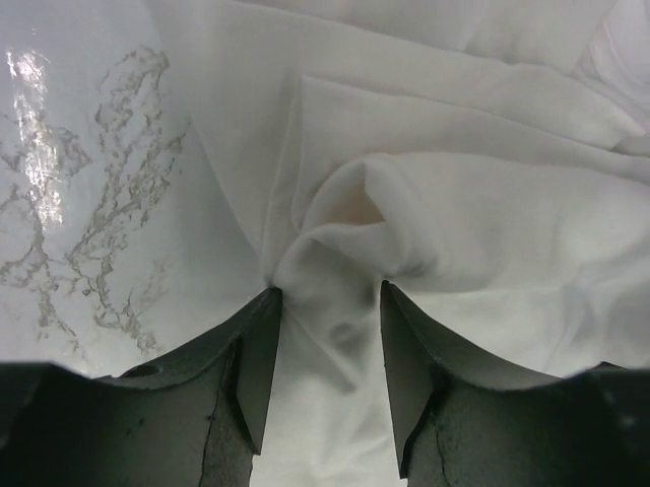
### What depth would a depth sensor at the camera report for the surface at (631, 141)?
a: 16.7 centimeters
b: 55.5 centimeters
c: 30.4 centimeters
a: 16.7 centimeters

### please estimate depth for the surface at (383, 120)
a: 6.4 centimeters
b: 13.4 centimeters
b: 13.4 centimeters

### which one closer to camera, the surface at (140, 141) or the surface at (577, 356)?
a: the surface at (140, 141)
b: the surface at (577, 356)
a: the surface at (140, 141)

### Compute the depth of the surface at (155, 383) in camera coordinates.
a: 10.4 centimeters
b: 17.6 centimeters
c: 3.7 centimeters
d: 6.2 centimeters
d: 6.2 centimeters

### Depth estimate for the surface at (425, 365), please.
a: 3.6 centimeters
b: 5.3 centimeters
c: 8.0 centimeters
c: 8.0 centimeters

